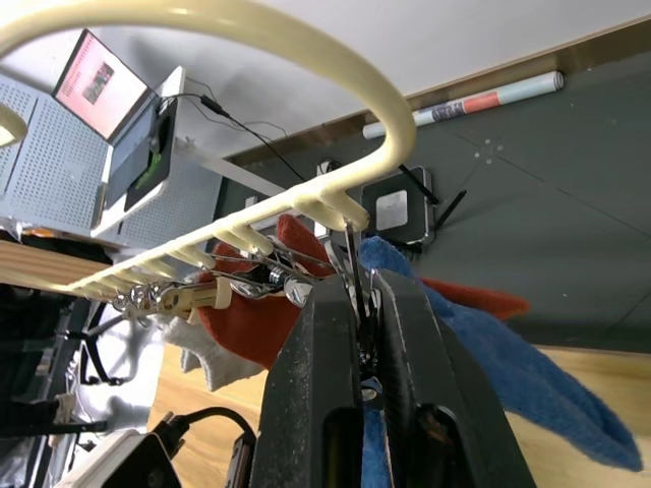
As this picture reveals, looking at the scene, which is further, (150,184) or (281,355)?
(150,184)

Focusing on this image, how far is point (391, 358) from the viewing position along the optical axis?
0.07m

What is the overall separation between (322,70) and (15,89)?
1.75 meters

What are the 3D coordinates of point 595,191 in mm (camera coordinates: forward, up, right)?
(863, 109, 592)

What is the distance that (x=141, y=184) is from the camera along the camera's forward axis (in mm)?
1057

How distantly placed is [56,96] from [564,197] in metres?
1.46

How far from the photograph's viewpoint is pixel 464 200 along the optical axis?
1040mm

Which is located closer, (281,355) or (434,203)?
(281,355)

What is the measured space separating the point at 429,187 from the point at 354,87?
1070mm

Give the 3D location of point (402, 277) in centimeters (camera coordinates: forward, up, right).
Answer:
(8.8, -0.8, 1.7)

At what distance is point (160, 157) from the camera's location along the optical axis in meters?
1.00

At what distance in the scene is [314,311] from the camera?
0.07 meters

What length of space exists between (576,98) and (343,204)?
3.564 feet

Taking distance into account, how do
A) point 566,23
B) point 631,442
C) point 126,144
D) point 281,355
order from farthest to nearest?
point 126,144 > point 566,23 > point 631,442 > point 281,355

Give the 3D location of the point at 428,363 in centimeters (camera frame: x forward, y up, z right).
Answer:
(6.6, -2.0, 1.7)

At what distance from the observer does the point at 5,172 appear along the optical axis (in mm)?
1352

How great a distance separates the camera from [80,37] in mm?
1078

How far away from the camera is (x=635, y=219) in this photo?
814 mm

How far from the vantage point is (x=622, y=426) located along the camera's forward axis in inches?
6.28

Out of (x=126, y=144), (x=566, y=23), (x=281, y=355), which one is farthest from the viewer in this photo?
(x=126, y=144)

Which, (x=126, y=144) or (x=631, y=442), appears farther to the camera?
(x=126, y=144)

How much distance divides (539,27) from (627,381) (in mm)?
895

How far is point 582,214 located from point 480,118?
37.4 cm
